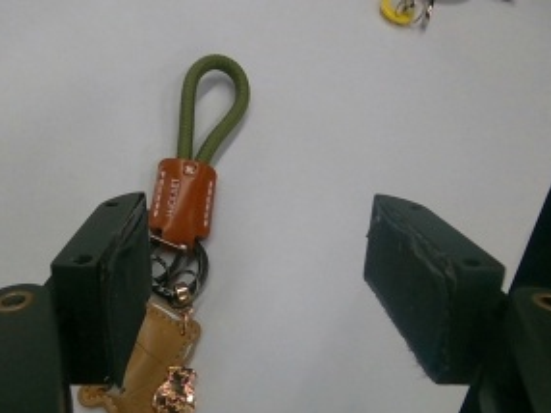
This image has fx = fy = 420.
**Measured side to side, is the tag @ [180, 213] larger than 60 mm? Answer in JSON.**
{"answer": false}

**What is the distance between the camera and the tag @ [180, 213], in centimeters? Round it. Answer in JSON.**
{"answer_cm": 17}

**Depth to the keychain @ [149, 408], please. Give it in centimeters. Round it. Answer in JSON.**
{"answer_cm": 15}

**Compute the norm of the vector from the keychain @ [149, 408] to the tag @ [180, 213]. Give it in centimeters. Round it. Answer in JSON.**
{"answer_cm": 7}

